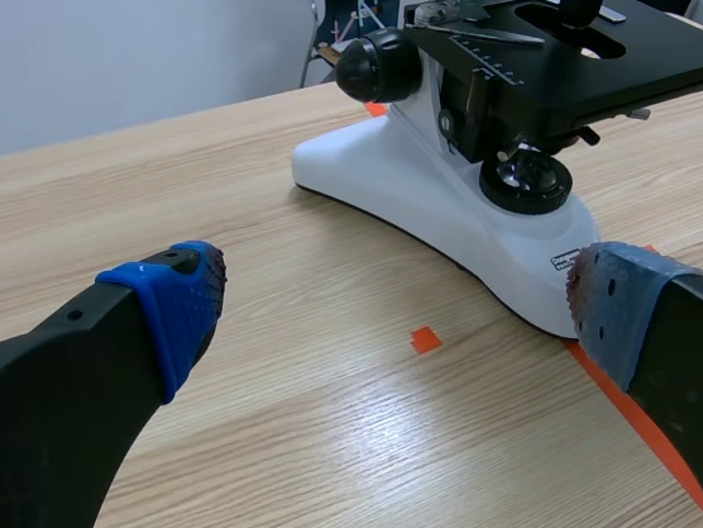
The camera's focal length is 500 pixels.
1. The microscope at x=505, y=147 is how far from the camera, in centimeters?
Depth: 34.8 centimeters.
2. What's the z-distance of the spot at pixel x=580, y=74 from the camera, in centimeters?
Around 24.6 centimeters.
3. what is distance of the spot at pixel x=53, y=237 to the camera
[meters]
The depth is 0.444 meters.
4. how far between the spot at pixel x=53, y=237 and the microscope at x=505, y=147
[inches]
Close to 15.3 inches.
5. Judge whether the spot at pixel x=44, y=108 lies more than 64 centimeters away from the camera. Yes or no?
yes
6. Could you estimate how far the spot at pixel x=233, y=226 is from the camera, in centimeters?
Roughly 44.8 centimeters.
